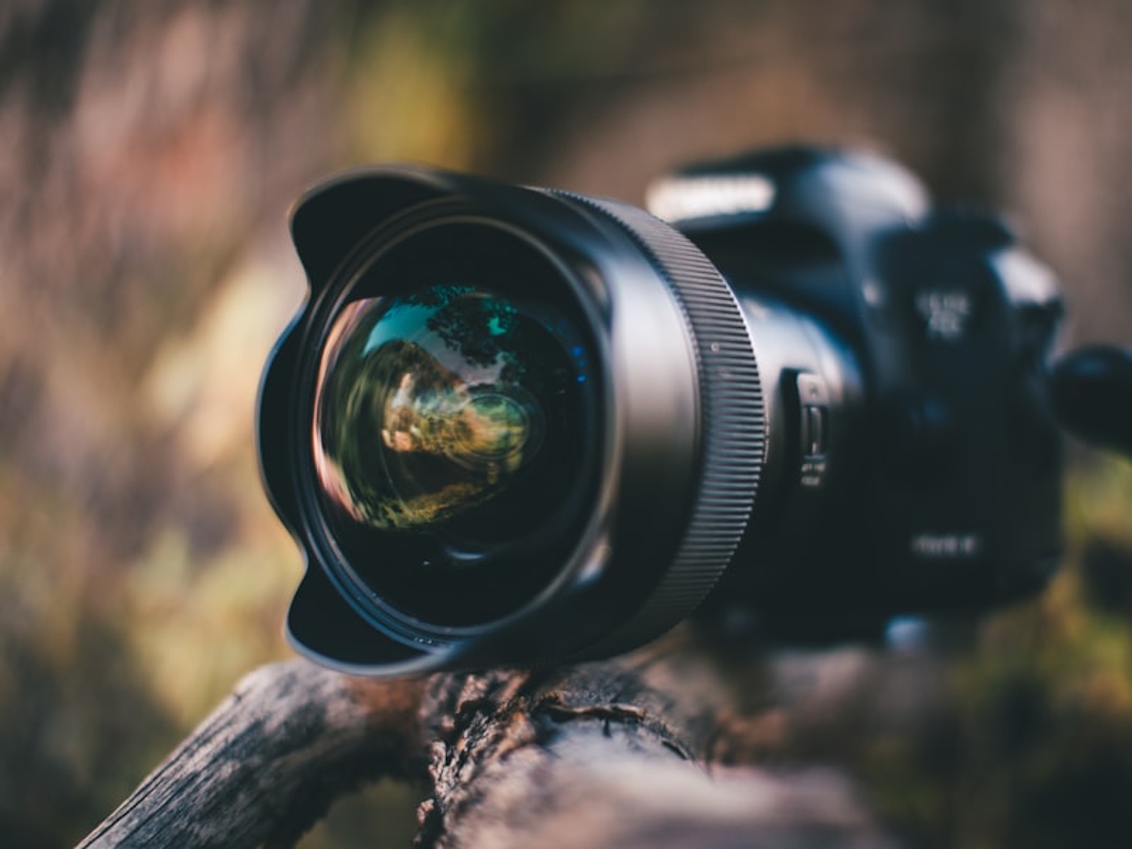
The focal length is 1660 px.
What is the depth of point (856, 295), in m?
0.403
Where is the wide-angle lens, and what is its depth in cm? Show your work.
Position in the image: (454, 426)
Edges: (443, 627), (466, 225)
Span in pixels = √((466 − 443)² + (627 − 225)²) = 403 px
True span ≈ 7.6 cm
Depth = focal length × true span / span in pixels = 1660 × 7.6 / 403 = 31.3 cm
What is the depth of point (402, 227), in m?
0.318
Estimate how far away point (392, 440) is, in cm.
31.9
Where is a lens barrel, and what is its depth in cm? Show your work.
Position in the image: (501, 423)
Edges: (416, 169), (582, 657)
Span in pixels = √((582 − 416)² + (657 − 169)²) = 515 px
True span ≈ 9.7 cm
Depth = focal length × true span / span in pixels = 1660 × 9.7 / 515 = 31.3 cm
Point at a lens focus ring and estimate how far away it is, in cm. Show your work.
Position in the image: (718, 423)
Edges: (684, 237), (701, 597)
Span in pixels = √((701 − 684)² + (597 − 237)²) = 360 px
True span ≈ 6.8 cm
Depth = focal length × true span / span in pixels = 1660 × 6.8 / 360 = 31.4 cm
